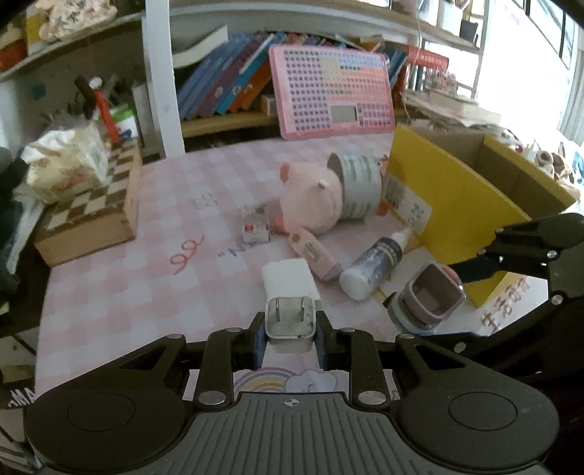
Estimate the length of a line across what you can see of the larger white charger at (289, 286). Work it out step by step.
True span ≈ 4.4 cm
Edges: (266, 291), (314, 282)
Apparent span = √((314 - 266)² + (291 - 282)²) = 49 px
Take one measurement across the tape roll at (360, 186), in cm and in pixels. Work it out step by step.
True span ≈ 7.7 cm
Edges: (351, 154), (361, 218)
Apparent span = √((361 - 351)² + (218 - 154)²) = 65 px
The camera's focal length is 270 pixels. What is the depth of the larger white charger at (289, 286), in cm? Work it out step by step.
Distance = focal length × true span / apparent span = 270 × 4.4 / 49 = 24.2 cm
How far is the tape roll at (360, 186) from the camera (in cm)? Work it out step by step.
Distance = focal length × true span / apparent span = 270 × 7.7 / 65 = 32.0 cm
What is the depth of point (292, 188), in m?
0.281
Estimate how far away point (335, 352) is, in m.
0.100
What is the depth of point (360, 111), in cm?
57.6
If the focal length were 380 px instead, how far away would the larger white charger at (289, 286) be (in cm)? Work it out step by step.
Distance = focal length × true span / apparent span = 380 × 4.4 / 49 = 34.1 cm
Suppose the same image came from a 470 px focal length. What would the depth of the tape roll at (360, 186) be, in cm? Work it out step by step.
Distance = focal length × true span / apparent span = 470 × 7.7 / 65 = 55.7 cm
